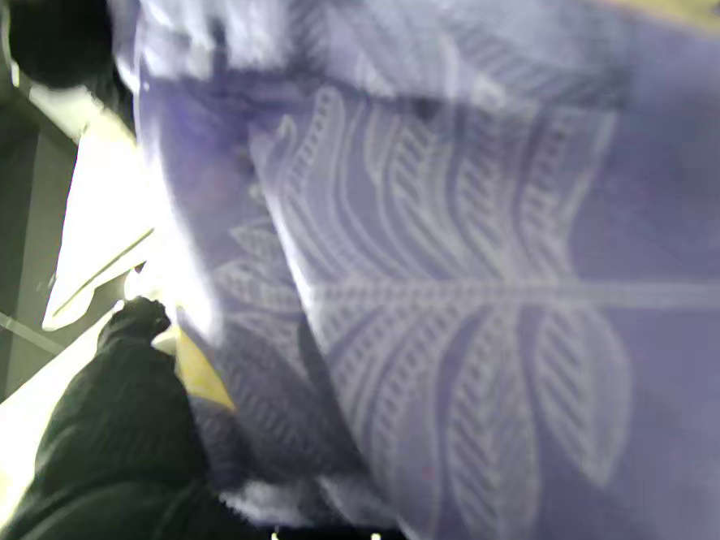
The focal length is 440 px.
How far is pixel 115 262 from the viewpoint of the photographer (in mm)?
1358

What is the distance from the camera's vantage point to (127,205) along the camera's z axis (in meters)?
1.506

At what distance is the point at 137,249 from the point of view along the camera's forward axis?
136.7 centimetres

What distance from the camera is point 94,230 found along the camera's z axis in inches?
58.56

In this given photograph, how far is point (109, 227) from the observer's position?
146.2 centimetres

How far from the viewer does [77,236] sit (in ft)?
4.954

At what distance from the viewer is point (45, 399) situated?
0.817 m

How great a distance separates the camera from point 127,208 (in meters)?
1.491
